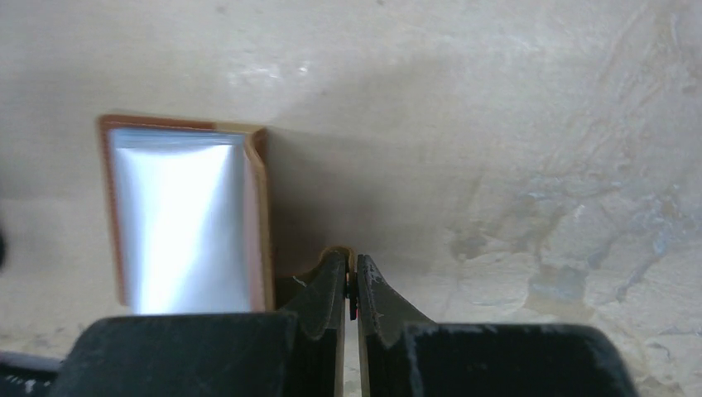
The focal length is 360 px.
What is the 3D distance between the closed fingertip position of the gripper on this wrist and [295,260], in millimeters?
45

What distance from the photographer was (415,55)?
0.145 meters

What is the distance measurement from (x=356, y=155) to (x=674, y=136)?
126 millimetres

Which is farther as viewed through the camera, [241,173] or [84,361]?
[241,173]

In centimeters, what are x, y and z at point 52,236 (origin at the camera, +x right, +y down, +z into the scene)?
(-17.5, 1.9, 20.4)

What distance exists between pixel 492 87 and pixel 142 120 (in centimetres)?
16.1

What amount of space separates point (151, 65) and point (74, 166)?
0.241ft

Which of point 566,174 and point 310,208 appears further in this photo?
point 310,208

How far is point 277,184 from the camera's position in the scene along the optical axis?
17.1cm

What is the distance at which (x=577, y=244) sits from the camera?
157 millimetres

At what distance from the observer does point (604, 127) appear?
0.141 meters

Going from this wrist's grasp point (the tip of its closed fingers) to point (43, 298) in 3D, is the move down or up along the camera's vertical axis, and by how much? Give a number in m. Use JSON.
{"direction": "down", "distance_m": 0.032}

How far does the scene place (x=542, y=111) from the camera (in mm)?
143

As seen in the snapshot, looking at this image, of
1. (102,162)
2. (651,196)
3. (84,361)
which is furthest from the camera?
(102,162)

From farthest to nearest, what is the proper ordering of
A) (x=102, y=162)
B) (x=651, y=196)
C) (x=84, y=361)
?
(x=102, y=162), (x=651, y=196), (x=84, y=361)

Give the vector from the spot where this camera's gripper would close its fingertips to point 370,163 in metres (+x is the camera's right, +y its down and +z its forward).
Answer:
(0.008, -0.044, 0.013)

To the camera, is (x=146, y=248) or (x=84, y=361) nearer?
(x=84, y=361)

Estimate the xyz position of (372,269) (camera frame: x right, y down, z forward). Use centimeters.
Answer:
(0.5, 2.2, 12.2)

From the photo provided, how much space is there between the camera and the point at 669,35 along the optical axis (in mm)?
129

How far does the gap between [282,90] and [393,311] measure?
11.2 centimetres

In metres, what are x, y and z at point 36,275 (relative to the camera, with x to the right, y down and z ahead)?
(-0.194, 0.043, 0.214)

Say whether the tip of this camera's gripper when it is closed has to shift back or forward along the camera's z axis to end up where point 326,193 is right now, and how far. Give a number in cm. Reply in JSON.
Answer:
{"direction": "forward", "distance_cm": 2.0}

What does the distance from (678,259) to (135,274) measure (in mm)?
244

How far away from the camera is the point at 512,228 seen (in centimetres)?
15.9

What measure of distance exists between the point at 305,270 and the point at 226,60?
0.345 feet

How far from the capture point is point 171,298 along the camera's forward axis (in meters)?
0.168

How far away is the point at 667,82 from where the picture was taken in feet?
0.437
